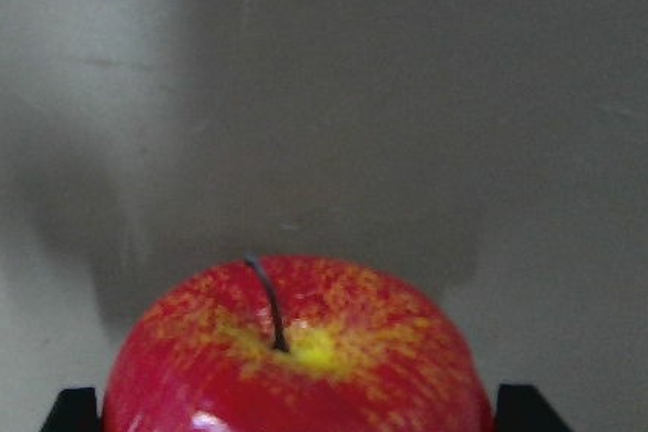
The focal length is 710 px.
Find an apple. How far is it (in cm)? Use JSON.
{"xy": [284, 382], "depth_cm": 12.4}
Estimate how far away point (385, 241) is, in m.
0.171
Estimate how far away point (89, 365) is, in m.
0.181
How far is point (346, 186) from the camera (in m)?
0.166
